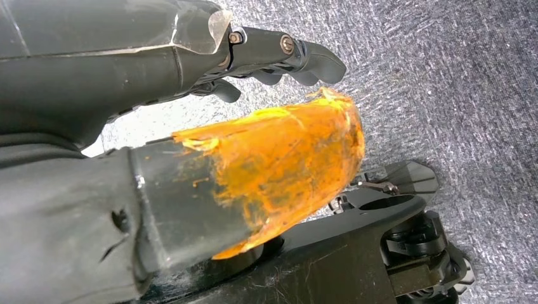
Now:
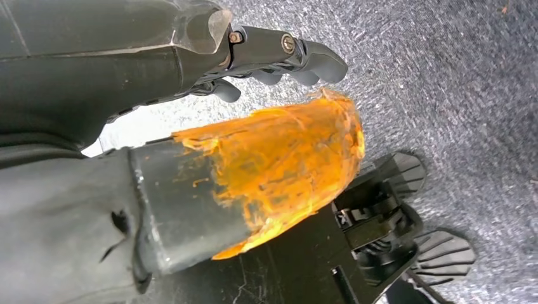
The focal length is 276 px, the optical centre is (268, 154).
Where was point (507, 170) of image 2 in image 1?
[526, 198]
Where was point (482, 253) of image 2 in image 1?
[481, 275]
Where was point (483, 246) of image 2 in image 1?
[484, 268]
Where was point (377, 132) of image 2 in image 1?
[394, 137]
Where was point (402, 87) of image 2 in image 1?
[430, 93]
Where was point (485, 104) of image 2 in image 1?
[516, 126]
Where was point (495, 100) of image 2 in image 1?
[529, 123]
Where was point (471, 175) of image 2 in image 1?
[486, 197]
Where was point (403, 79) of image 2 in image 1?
[432, 85]
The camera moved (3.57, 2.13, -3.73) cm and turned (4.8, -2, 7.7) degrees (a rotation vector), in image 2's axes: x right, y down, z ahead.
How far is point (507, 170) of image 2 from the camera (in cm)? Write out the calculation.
In image 1: (526, 198)
Lens distortion: small
Corrected for the turn = (526, 198) rotated by (-4.8, 2, -7.7) degrees = (553, 186)
Disparity in x = 553 - 507 = 46 px
Pixels from centre = 553 - 268 = 285 px
Depth = (focal length · move right - pixels from centre · move ahead) / disparity = (276 · 3.57 - 285 · (-3.73)) / 46 = (985.32 - (-1063.05)) / 46 = 2048.37 / 46 = 44.5 cm
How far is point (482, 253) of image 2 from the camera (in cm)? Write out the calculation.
In image 1: (481, 275)
Lens distortion: small
Corrected for the turn = (481, 275) rotated by (-4.8, 2, -7.7) degrees = (522, 275)
Disparity in x = 522 - 482 = 40 px
Pixels from centre = 522 - 268 = 254 px
Depth = (focal length · move right - pixels from centre · move ahead) / disparity = (276 · 3.57 - 254 · (-3.73)) / 40 = (985.32 - (-947.42)) / 40 = 1932.74 / 40 = 48.3 cm
